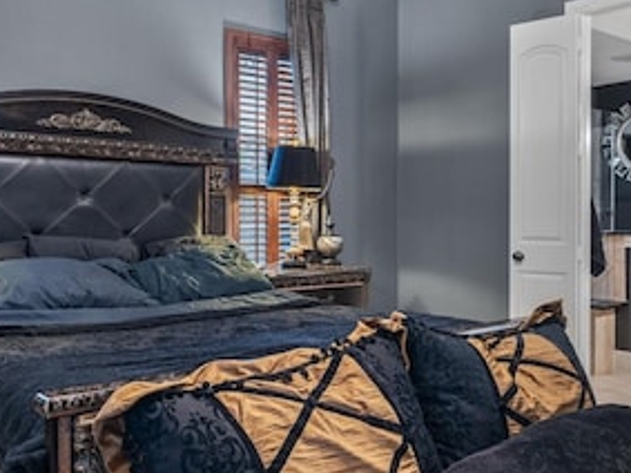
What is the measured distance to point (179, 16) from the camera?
4075mm

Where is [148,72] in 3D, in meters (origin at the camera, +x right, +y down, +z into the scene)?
(-1.01, -0.98, 3.94)

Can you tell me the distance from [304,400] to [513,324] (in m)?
1.15

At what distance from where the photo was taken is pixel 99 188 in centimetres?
354

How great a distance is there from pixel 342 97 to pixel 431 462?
380 cm

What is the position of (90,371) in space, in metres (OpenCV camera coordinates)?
(-0.59, 0.35, 1.72)

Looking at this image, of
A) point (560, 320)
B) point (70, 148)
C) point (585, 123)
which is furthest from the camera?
point (585, 123)

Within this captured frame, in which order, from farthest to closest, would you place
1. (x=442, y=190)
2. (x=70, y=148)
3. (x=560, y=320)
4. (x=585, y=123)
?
(x=442, y=190), (x=585, y=123), (x=70, y=148), (x=560, y=320)

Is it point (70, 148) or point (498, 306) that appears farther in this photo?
point (498, 306)

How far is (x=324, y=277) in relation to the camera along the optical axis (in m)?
4.05

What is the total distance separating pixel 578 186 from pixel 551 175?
0.61 ft

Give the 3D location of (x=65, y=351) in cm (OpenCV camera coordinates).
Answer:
(-75, 35, 196)

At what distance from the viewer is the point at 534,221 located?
4.58m

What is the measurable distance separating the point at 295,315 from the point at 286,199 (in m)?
1.98

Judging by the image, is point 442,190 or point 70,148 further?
point 442,190

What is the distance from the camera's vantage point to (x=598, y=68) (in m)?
7.46

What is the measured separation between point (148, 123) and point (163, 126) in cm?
10

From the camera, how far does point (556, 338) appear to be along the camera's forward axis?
222 cm

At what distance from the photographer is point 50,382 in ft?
5.37

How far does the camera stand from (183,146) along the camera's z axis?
13.0 ft

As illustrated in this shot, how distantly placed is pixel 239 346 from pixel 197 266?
1272 millimetres

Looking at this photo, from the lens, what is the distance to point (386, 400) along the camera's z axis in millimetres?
1555
